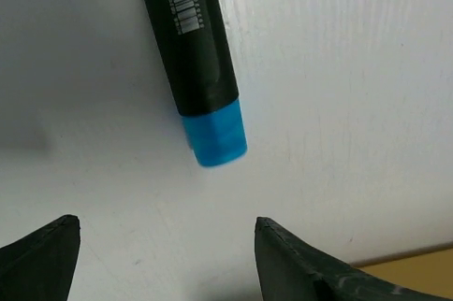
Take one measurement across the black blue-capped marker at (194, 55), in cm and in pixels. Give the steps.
Actual size: about 2.6 cm
Opposite edges: (163, 63), (228, 47)
Size in pixels = sqrt((228 - 163)^2 + (63 - 47)^2) = 67 px
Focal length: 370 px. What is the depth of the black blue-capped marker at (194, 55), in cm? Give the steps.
Depth = focal length * actual size / size in pixels = 370 * 2.6 / 67 = 14.4 cm
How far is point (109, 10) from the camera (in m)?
0.138
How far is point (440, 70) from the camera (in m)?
0.190
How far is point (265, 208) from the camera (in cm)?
23.5
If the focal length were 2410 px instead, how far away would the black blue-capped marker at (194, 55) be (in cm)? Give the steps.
Depth = focal length * actual size / size in pixels = 2410 * 2.6 / 67 = 93.5 cm
